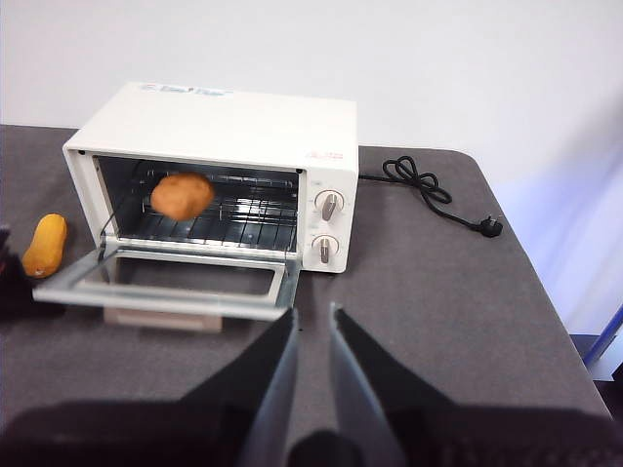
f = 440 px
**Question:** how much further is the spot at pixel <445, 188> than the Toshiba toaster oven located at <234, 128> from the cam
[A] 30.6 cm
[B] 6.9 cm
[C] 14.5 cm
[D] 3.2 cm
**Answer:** A

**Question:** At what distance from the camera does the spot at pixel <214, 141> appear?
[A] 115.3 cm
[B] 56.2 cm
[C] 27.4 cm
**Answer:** B

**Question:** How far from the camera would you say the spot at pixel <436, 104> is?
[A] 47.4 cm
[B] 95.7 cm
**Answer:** B

